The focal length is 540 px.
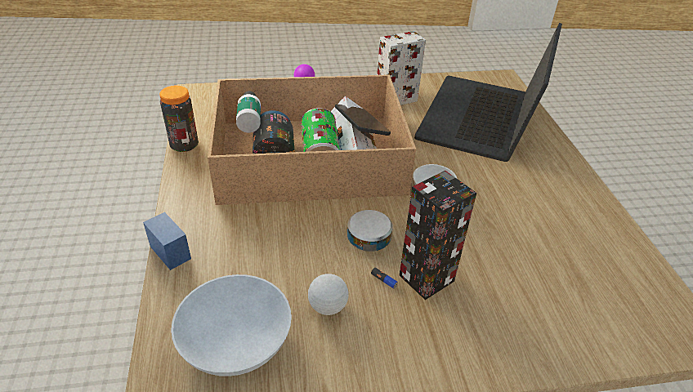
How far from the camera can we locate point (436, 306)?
0.91 meters

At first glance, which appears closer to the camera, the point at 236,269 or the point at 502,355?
the point at 502,355

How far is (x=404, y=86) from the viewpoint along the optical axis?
4.498ft

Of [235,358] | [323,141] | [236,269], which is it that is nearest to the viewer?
[235,358]

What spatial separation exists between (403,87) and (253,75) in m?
1.63

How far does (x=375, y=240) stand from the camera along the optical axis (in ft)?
3.23

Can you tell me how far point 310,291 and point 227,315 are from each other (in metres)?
0.14

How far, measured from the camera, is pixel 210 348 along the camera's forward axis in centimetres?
83.3

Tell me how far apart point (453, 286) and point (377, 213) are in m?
0.20

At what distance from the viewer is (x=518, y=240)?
1041 millimetres

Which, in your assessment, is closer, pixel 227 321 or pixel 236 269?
pixel 227 321

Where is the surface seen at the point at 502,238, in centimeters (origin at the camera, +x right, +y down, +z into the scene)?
(30.2, 8.2, 104.5)

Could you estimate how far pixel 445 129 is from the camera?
1.30 m

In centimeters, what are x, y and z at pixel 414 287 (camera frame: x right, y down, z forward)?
(11.9, 16.0, 93.6)

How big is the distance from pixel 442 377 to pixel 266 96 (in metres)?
0.76

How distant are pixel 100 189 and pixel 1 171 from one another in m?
0.44

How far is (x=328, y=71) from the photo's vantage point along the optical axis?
2895 millimetres

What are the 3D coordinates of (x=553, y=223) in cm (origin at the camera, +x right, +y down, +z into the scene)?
(41.6, 5.5, 108.2)

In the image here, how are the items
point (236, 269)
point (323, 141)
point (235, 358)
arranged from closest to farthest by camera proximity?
point (235, 358) → point (236, 269) → point (323, 141)

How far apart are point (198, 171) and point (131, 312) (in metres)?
0.74

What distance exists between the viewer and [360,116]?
1.16 metres

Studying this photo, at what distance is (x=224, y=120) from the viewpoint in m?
1.27
